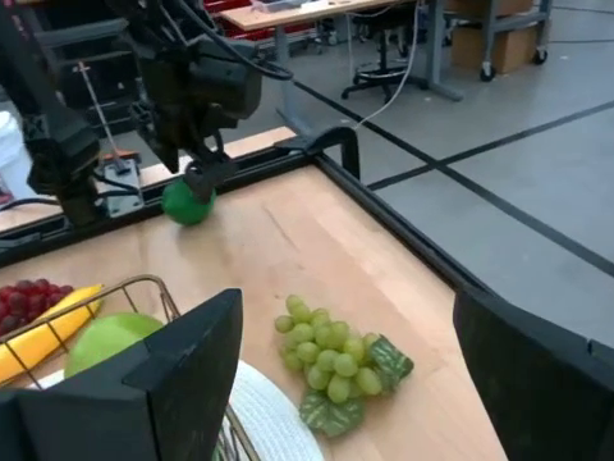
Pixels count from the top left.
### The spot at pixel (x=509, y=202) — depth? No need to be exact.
1.9 m

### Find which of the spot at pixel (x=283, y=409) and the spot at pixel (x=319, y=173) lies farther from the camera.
The spot at pixel (x=319, y=173)

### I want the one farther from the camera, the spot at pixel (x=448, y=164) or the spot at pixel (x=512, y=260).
The spot at pixel (x=448, y=164)

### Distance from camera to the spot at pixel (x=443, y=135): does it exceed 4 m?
No

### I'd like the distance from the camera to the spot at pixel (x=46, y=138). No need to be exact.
0.5 m

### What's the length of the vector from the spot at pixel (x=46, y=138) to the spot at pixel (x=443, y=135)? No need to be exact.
2.4 m

